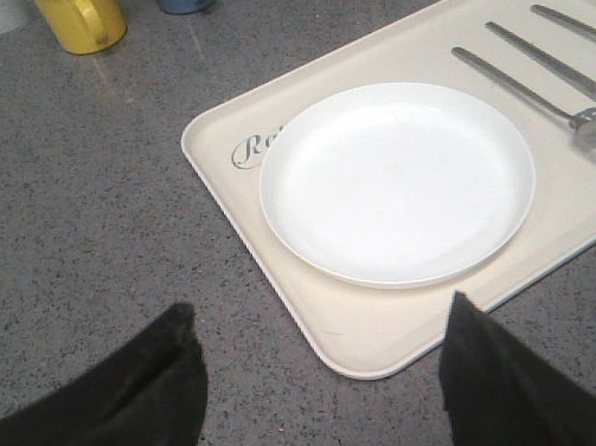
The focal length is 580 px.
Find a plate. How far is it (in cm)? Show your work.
Position in the image: (396, 185)
Endpoints: (260, 185), (533, 185)
Span in the image = 533 − 260 = 273 px
True span ≈ 18.2 cm
Depth = focal length × true span / span in the image = 580 × 18.2 / 273 = 38.7 cm
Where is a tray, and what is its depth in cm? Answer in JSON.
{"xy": [367, 333], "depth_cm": 34.0}
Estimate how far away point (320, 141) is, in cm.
44.0
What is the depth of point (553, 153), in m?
0.412
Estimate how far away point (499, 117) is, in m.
0.413
